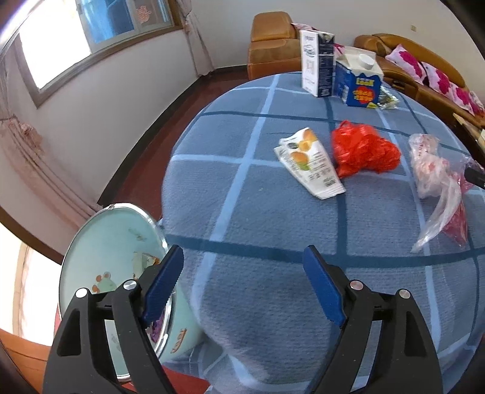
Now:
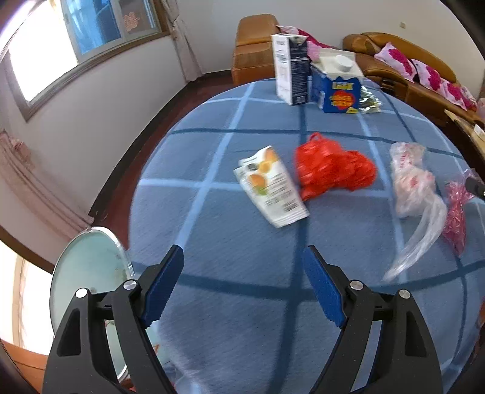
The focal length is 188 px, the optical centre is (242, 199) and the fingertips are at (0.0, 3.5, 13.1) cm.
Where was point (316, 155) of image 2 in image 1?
[354, 135]
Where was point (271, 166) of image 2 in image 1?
[310, 145]
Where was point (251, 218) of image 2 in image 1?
[294, 192]
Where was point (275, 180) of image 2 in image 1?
[315, 158]
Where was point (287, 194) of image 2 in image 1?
[326, 171]
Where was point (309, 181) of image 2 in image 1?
[346, 160]
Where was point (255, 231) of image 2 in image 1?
[300, 203]
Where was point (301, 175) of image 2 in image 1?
[338, 155]
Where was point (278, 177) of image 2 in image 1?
[318, 155]
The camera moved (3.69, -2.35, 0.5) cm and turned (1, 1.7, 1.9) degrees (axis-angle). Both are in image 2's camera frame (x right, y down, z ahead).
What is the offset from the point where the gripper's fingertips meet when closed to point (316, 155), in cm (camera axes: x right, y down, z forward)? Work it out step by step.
Match in image 1: (354, 135)
Lens distortion: too large to triangulate
Depth ≈ 14.9 cm
Right of the camera ≈ 6.3 cm
Down from the camera ≈ -3.8 cm
Offset = (right, down, depth) - fingertips = (6.3, -3.8, 14.9) - (0.0, 3.5, 13.1) = (6.3, -7.3, 1.8) cm
Between the fingers? no
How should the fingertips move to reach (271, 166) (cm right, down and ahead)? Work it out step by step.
Match in image 1: (310, 145)
Lens distortion: too large to triangulate
Depth ≈ 17.8 cm
Right of the camera = (x - centre x) × depth / focal length = (271 - 242) × 17.8 / 188 = 2.7 cm
Down from the camera = (y - centre y) × depth / focal length = (166 - 199) × 17.8 / 188 = -3.1 cm
Offset = (right, down, depth) - fingertips = (2.7, -3.1, 17.8) - (0.0, 3.5, 13.1) = (2.7, -6.6, 4.7) cm
Between the fingers? no
